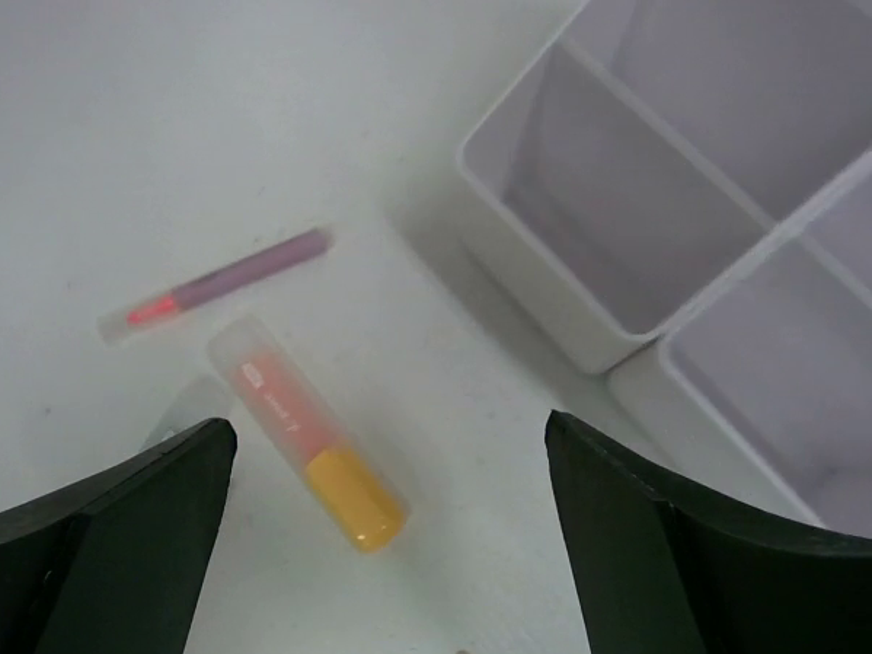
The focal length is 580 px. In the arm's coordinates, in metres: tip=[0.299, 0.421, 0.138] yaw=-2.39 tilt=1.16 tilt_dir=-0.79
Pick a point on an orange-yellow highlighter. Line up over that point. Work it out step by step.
Orange-yellow highlighter: at (275, 392)
Spot straight below the gripper: (418, 466)
Gap right in the picture ≈ -0.060 m
Gap up in the picture ≈ 0.031 m
Picture right, in the arm's axes = (cos(yaw), sin(yaw)) = (cos(-2.39), sin(-2.39)) = (-0.731, -0.683)
Picture up, in the arm's axes = (-sin(yaw), cos(yaw)) = (0.683, -0.731)
Move = gap right * picture right + gap up * picture up = -0.060 * (-0.731, -0.683) + 0.031 * (0.683, -0.731) = (0.065, 0.018) m
Target = tip + move = (0.299, 0.421) + (0.065, 0.018) = (0.364, 0.439) m
Distance to move = sqrt(0.065^2 + 0.018^2) = 0.067 m
Lined up to begin with (within 0.02 m)? 0.067 >= 0.02, so no
